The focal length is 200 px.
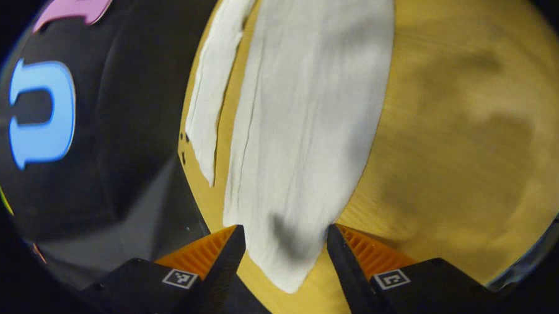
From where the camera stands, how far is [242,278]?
0.24m

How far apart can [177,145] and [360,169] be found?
63.1cm

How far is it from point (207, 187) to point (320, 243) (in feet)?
0.85

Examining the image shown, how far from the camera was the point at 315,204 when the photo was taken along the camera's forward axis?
0.13 metres

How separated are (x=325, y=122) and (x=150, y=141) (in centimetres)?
55.1

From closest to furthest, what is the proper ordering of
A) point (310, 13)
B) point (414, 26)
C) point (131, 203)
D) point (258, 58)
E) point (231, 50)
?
1. point (414, 26)
2. point (310, 13)
3. point (258, 58)
4. point (231, 50)
5. point (131, 203)

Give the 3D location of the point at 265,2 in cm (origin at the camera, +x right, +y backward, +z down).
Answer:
(-2.0, -16.6, -20.6)

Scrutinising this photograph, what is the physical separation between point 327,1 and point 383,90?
101 mm

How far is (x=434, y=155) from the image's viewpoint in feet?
0.24

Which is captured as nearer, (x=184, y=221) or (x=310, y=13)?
(x=310, y=13)

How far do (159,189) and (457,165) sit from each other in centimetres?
69.8

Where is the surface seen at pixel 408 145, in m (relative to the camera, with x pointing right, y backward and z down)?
(0.064, -0.083, -0.005)

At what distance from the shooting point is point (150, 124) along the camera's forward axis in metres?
0.47

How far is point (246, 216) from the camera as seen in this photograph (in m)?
0.21

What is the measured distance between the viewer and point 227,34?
259 mm

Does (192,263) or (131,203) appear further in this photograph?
(131,203)

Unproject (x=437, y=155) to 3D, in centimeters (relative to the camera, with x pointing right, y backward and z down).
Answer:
(7.4, -7.1, 0.1)

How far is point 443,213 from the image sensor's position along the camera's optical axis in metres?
0.07

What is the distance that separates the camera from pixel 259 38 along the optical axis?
0.578 feet

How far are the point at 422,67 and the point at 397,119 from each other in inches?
1.38

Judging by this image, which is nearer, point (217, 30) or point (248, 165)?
point (248, 165)

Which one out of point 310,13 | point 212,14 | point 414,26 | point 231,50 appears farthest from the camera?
point 212,14

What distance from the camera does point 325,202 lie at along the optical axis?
12.7 centimetres
